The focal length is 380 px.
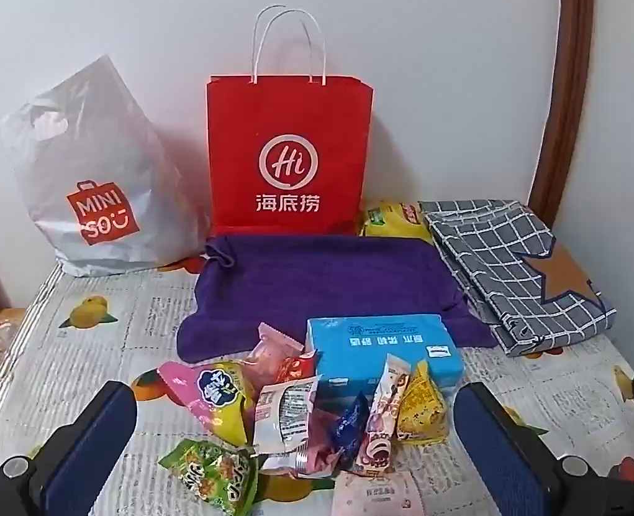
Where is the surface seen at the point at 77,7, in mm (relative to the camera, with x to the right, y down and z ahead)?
(-385, -422, 435)

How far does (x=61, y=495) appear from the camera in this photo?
5.6 cm

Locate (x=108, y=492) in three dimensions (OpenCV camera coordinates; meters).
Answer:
(-0.183, 0.208, 0.255)

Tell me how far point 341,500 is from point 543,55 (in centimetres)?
84.8

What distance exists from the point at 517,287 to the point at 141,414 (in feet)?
1.790

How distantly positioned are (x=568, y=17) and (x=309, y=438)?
876mm

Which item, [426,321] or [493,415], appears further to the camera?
[426,321]

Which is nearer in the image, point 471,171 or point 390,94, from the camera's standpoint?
point 390,94

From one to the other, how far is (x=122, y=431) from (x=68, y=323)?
0.442m

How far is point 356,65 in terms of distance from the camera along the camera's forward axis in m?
0.591

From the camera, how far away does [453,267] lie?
1.910ft

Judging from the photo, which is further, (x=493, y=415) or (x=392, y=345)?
(x=392, y=345)

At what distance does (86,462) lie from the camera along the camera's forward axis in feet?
0.225

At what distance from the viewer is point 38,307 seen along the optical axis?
1.465 ft

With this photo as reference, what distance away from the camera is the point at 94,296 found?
1.588ft

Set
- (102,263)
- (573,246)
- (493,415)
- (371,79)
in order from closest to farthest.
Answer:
1. (493,415)
2. (102,263)
3. (371,79)
4. (573,246)

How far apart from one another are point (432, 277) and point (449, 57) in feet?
1.336

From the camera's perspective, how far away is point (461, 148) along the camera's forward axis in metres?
0.703

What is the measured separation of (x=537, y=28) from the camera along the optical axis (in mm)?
582

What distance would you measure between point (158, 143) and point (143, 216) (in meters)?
0.112

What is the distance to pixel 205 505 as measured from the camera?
26.3cm

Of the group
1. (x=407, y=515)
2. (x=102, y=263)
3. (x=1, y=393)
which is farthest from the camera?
(x=102, y=263)

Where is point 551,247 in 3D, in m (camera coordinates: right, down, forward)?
(0.438, -0.024, 0.616)
